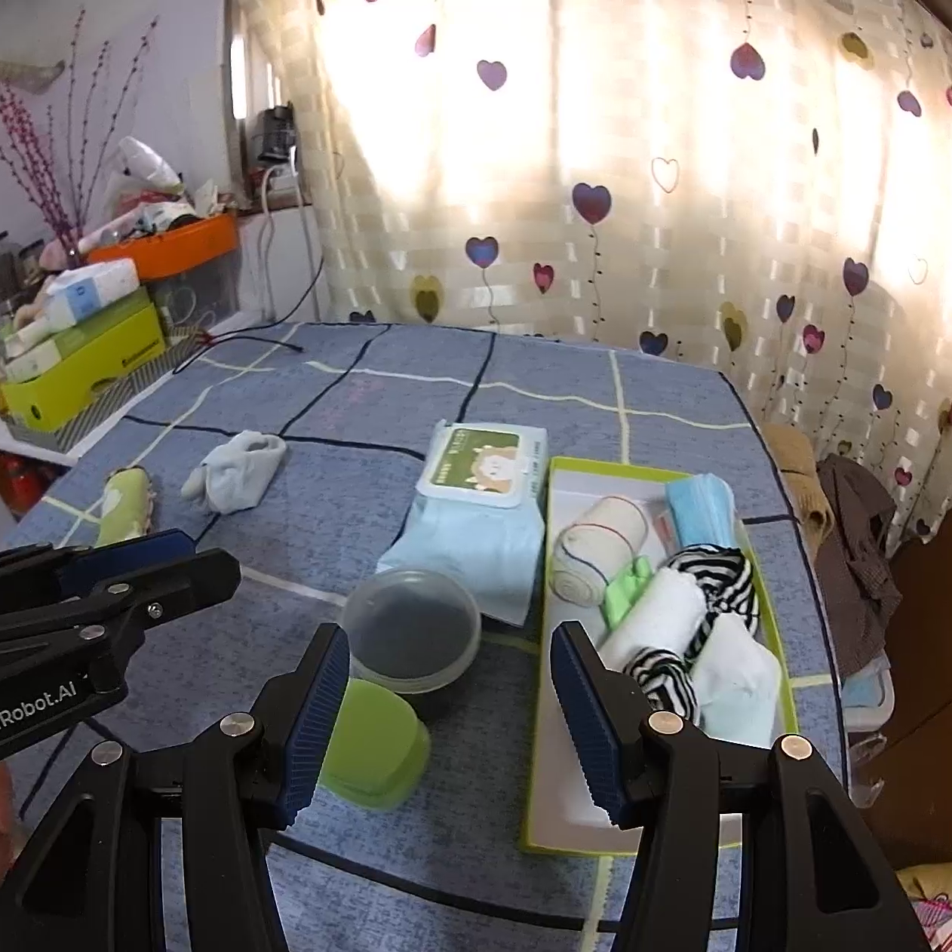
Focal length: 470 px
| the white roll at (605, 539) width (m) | 0.044 |
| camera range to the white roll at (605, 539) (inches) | 10.9 |
